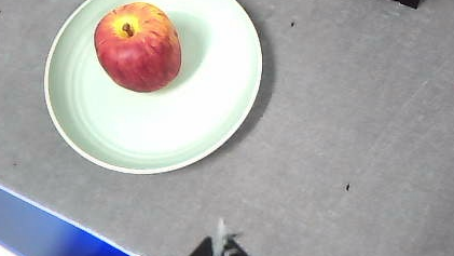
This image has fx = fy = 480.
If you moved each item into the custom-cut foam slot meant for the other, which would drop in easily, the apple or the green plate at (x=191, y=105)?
the apple
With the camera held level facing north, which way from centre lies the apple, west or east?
west
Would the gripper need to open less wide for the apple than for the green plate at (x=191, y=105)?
yes
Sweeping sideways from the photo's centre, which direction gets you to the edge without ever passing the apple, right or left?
right
